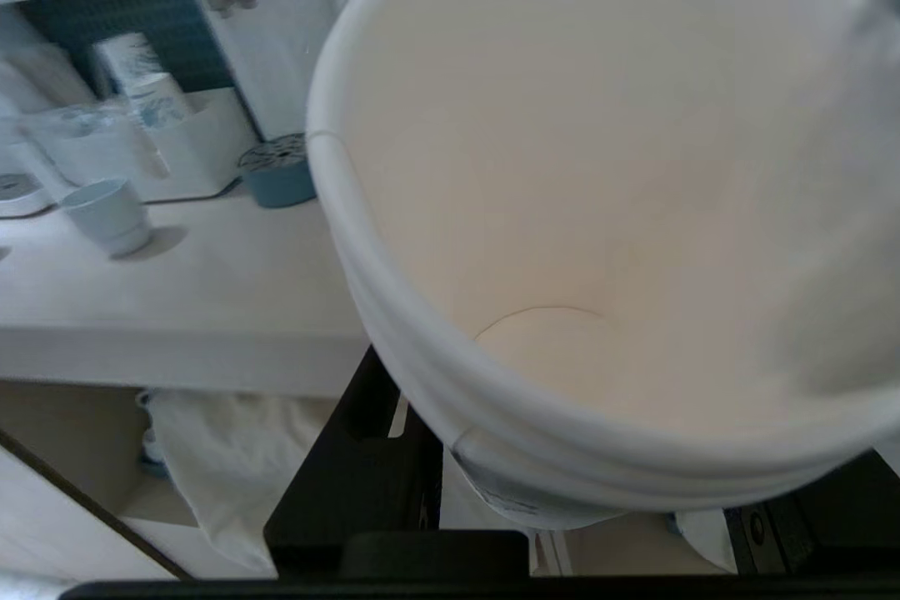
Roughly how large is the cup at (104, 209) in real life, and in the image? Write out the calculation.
Physical size ~ 9.6 cm
Edges: (89, 185), (130, 252)
Apparent size = sqrt((130 - 89)**2 + (252 - 185)**2) = 79 px
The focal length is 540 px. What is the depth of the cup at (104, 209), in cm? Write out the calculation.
Distance = focal length * physical size / apparent size = 540 * 9.6 / 79 = 65.6 cm
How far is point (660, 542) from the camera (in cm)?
78.5
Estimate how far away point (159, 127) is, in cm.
70.2
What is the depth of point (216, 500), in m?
0.920
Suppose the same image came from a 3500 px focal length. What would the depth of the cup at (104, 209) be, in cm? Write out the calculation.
Distance = focal length * physical size / apparent size = 3500 * 9.6 / 79 = 425.3 cm
